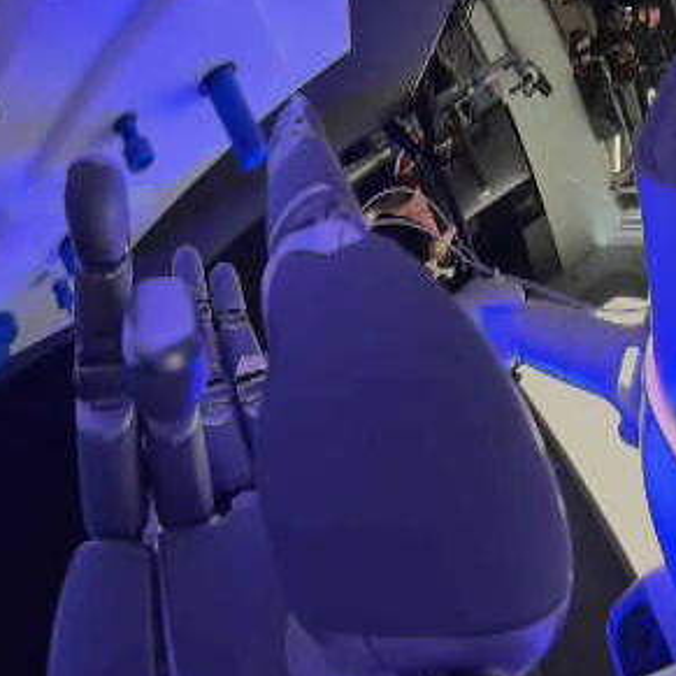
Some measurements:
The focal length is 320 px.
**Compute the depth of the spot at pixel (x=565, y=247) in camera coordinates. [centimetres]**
The spot at pixel (x=565, y=247) sits about 255.6cm away.

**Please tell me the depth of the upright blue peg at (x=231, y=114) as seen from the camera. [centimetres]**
The depth is 12.7cm.

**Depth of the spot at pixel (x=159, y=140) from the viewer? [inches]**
It's 5.7in away.

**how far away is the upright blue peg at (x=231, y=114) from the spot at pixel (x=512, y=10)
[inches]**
Just about 119.6in.

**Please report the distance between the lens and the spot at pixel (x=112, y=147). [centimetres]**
The spot at pixel (x=112, y=147) sits about 11.5cm away.

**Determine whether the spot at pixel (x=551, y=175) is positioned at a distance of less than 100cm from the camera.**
Nope

